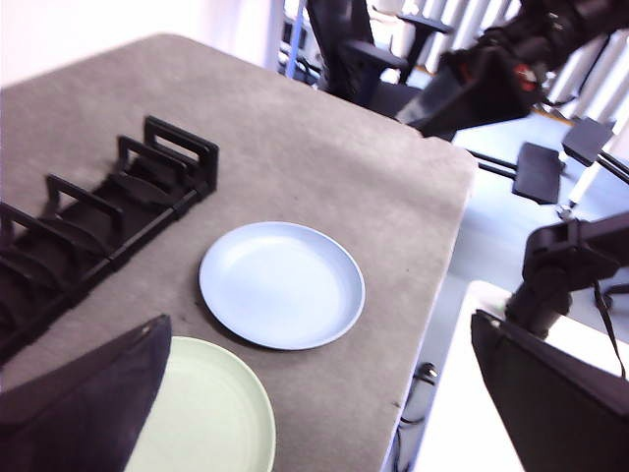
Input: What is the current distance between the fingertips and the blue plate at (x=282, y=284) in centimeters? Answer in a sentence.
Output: I'd put it at 43.0 cm.
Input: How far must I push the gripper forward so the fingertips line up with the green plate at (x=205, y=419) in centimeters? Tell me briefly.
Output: About 21.8 cm, forward only.
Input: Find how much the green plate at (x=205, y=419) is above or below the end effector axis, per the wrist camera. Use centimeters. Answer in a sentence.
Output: You need 23.5 cm down.
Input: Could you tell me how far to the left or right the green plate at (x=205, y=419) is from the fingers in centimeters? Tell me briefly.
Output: 10.8 cm to the left, more or less.
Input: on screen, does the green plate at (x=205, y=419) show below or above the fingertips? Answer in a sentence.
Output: In the image, the green plate at (x=205, y=419) is below the fingertips.
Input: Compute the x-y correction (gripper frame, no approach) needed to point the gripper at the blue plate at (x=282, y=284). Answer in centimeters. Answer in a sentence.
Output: Move the gripper 5.0 cm to the left and 18.0 cm down.
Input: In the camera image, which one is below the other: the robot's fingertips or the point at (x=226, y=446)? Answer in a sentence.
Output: In the camera image, the point at (x=226, y=446) is below the robot's fingertips.
